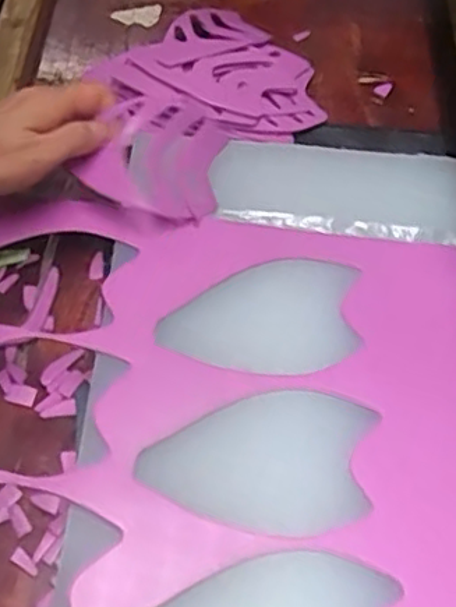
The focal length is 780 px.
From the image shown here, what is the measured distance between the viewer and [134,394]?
1.441 feet

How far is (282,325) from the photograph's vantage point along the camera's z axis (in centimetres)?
47.4

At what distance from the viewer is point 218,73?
584mm

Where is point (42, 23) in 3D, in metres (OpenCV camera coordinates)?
(-0.161, -0.243, 0.650)

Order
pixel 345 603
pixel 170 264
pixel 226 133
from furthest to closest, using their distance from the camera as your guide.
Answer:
pixel 226 133 → pixel 170 264 → pixel 345 603

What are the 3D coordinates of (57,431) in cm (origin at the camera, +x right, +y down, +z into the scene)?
(-10.0, 7.4, 46.5)

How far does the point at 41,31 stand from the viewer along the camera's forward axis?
2.124 ft

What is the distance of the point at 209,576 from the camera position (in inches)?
15.62

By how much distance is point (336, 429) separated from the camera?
0.437 metres

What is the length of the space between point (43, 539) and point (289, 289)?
0.201 m

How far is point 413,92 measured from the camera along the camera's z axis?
2.131ft

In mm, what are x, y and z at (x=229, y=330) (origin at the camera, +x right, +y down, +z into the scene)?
(1, 15, 468)

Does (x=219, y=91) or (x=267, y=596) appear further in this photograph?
(x=219, y=91)

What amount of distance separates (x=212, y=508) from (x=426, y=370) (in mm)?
148

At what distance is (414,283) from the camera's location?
0.495m

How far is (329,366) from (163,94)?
0.822 ft

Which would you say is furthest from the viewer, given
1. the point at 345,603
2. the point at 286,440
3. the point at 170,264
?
the point at 170,264

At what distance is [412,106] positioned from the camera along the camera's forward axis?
641mm

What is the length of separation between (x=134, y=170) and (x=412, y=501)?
0.250 meters

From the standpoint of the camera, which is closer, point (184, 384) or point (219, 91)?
point (184, 384)

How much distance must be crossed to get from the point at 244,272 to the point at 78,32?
0.337 m

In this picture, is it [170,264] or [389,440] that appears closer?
[389,440]

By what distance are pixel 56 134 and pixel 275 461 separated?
22.5cm
